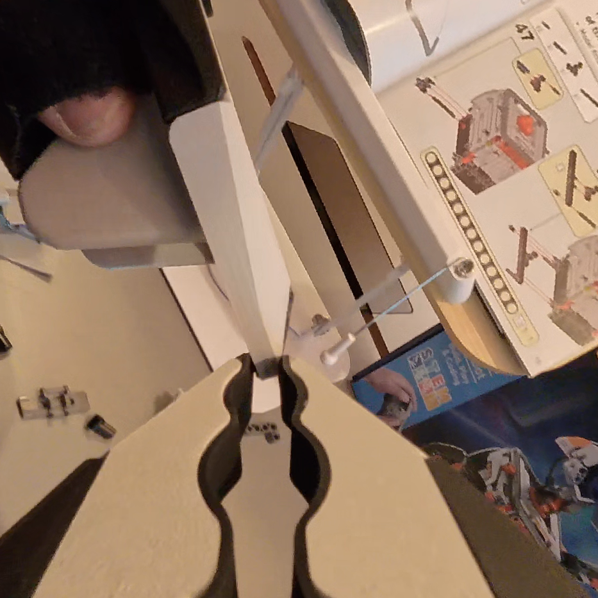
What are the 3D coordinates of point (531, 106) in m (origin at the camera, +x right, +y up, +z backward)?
(0.132, 0.104, -0.338)

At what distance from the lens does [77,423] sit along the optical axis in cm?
28.1

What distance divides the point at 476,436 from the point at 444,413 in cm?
3.2

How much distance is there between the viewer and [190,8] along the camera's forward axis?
11.8cm

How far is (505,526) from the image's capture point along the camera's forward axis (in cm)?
7.7

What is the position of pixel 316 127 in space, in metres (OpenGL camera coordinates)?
(0.018, 0.205, -0.718)

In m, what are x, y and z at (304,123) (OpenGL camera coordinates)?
(0.002, 0.204, -0.699)

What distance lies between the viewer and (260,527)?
327 millimetres

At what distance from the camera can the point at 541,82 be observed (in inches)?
13.48

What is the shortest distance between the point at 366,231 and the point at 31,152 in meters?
0.55

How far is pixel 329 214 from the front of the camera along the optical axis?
2.040 ft

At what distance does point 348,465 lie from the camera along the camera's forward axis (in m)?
0.09

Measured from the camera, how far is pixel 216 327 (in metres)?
0.40

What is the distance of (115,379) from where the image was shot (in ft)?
1.03
